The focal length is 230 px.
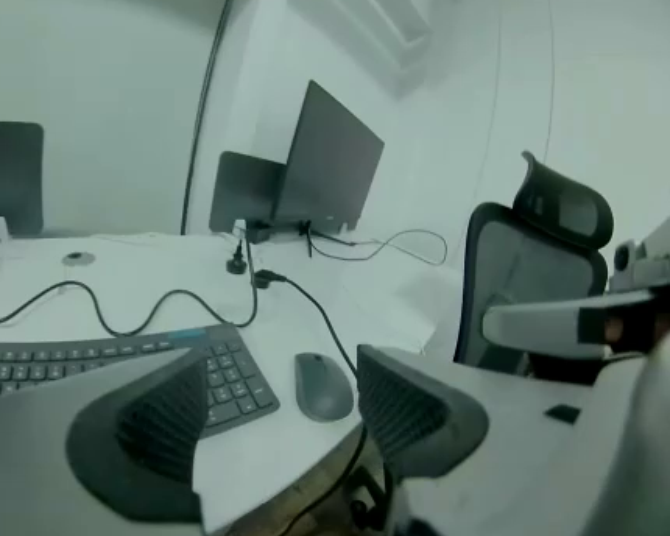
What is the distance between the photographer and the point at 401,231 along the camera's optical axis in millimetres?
1372

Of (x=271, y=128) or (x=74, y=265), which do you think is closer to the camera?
(x=74, y=265)

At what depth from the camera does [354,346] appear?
39.1cm

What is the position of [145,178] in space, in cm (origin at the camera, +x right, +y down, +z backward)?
(-61.0, -28.6, -56.9)

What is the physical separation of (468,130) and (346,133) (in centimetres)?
84.0

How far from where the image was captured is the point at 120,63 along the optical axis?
33.6cm

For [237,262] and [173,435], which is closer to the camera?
[173,435]

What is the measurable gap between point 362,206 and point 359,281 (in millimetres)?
521

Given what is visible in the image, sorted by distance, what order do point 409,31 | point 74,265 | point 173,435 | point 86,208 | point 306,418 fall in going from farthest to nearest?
point 409,31 → point 86,208 → point 74,265 → point 306,418 → point 173,435

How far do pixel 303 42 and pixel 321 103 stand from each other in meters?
0.396

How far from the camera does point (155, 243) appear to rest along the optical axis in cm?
44.8

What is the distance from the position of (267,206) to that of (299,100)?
0.423m

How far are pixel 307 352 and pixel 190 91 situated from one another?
851 mm

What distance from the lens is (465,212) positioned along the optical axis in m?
1.185

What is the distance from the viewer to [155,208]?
25.10 inches

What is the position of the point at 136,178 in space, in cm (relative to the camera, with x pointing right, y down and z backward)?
(-62.8, -27.9, -54.4)

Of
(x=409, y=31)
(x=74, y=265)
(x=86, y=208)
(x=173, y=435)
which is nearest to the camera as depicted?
(x=173, y=435)

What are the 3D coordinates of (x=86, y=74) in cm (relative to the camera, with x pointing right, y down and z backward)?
(-65.7, -52.9, -27.8)

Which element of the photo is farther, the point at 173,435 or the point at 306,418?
the point at 306,418

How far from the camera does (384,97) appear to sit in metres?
1.082

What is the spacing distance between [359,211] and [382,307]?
611mm

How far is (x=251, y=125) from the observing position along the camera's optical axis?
1.931 feet

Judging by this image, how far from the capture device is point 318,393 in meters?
0.260
